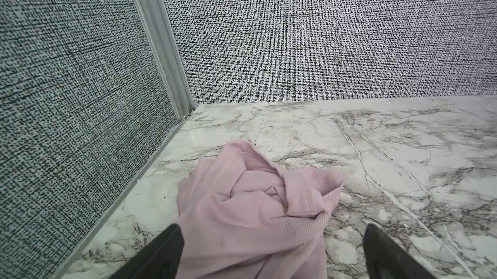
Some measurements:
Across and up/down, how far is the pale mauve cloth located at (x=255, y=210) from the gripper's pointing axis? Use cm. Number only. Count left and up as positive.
[1.2, -5.3]

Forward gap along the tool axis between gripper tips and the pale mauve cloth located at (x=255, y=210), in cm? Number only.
6.1

